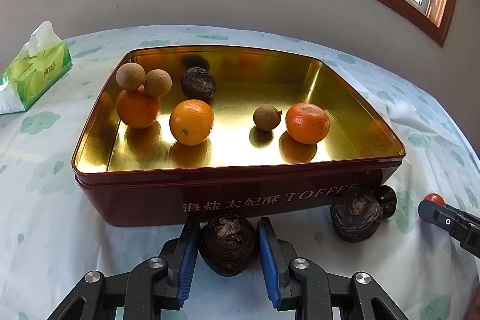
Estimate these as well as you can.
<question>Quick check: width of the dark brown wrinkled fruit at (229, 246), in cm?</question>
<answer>3.3 centimeters</answer>
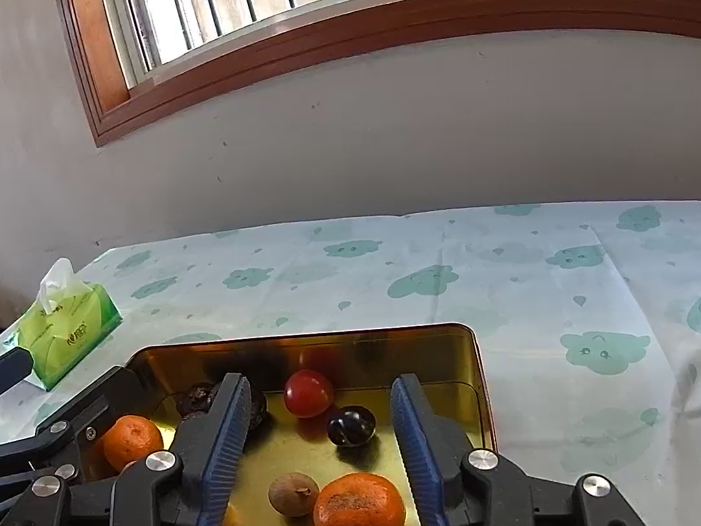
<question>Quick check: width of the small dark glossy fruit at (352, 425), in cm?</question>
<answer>2.7 centimeters</answer>
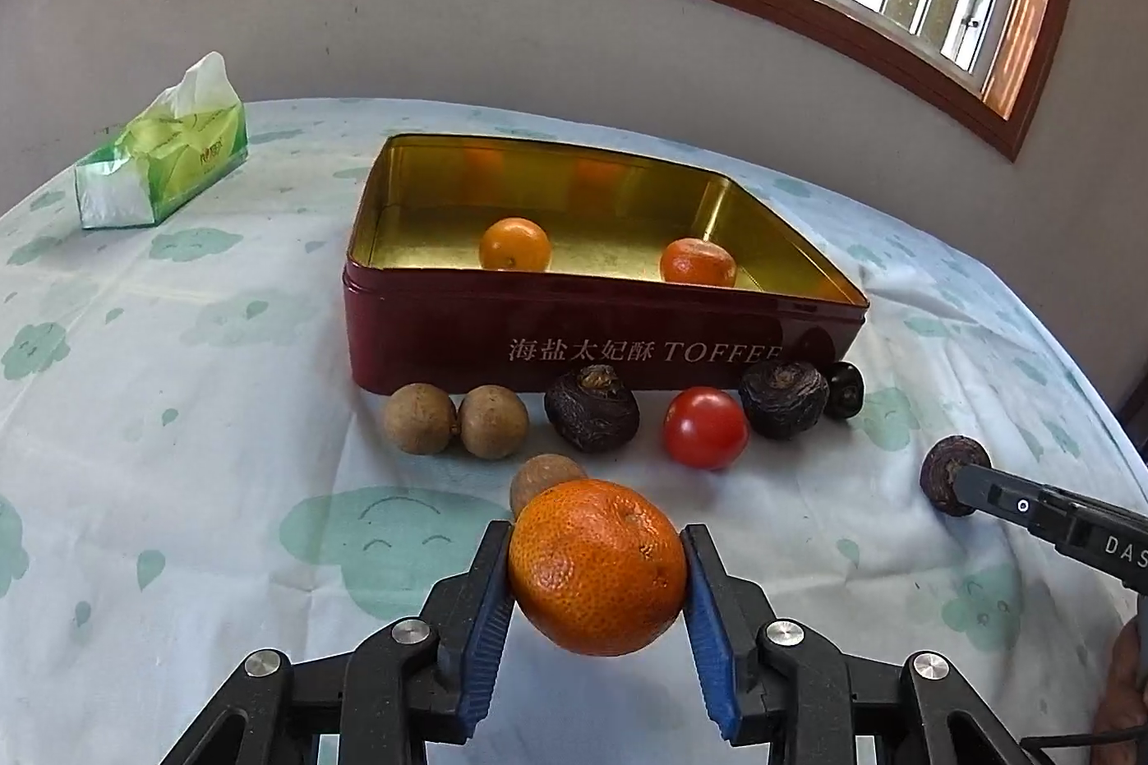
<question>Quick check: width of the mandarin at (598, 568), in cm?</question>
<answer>3.8 centimeters</answer>
